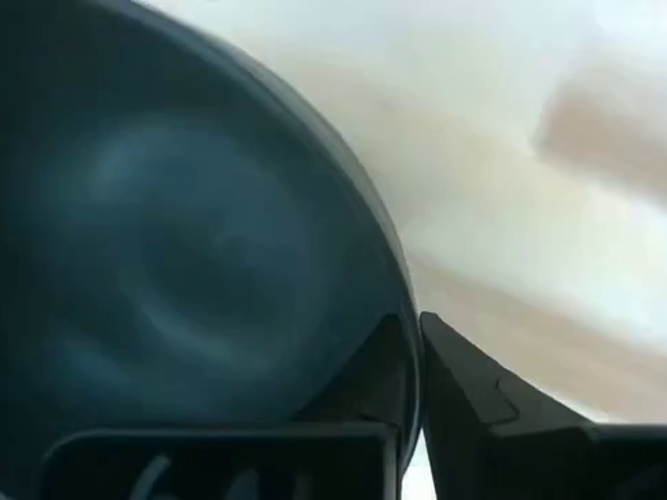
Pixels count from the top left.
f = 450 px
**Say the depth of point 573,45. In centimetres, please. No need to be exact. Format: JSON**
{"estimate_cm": 14}

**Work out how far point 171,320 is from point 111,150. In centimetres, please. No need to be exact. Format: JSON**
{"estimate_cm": 5}

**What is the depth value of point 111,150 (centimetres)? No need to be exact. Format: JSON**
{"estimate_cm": 13}

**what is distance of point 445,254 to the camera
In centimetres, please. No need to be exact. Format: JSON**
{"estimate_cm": 18}

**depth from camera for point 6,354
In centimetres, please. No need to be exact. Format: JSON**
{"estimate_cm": 14}

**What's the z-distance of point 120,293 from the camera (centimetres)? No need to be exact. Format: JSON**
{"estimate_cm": 14}

